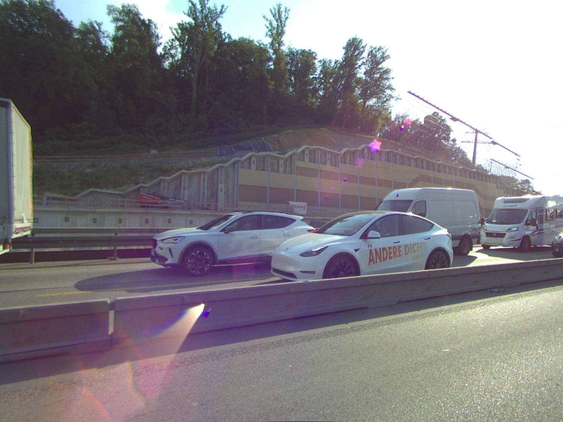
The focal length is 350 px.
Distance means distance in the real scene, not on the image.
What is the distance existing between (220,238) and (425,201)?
8.24m

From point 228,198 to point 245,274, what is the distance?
142 ft

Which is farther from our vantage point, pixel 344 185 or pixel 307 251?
pixel 344 185

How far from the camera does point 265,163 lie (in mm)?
54593

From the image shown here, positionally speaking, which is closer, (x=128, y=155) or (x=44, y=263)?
(x=44, y=263)

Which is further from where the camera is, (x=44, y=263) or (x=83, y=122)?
(x=83, y=122)

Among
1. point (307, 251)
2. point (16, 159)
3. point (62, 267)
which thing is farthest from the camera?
point (62, 267)

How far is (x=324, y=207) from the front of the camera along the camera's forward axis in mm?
53796

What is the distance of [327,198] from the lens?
6002 centimetres

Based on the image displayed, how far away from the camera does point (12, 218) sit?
7487 millimetres

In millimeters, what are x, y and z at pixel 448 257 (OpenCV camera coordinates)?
(4113, 1098, 8270)

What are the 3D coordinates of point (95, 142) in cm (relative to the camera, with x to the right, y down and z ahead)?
(-3292, -1174, 6406)

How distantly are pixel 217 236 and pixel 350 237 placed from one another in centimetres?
328

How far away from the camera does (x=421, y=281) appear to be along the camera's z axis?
6.30 meters

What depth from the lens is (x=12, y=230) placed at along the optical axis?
7.41 m

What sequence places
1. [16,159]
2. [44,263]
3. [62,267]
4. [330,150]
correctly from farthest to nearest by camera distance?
[330,150]
[44,263]
[62,267]
[16,159]

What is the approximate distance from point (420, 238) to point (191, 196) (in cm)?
4382

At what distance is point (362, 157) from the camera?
66.9m

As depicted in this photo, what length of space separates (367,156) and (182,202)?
126 feet

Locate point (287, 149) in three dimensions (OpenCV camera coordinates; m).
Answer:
(1.35, -11.78, 69.01)

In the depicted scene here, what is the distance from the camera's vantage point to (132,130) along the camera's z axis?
227ft

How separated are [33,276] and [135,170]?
45091mm

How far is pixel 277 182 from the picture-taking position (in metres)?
55.0
